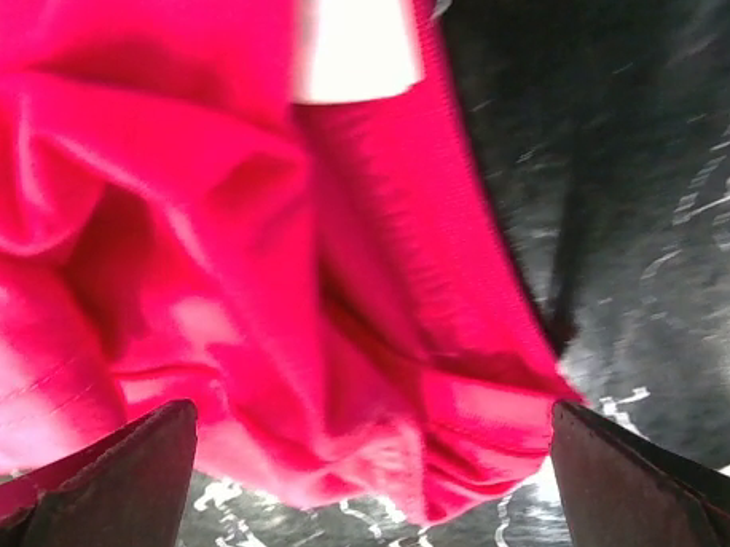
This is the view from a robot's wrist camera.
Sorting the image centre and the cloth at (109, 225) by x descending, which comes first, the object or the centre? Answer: The centre.
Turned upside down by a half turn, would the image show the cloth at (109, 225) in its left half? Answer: No.
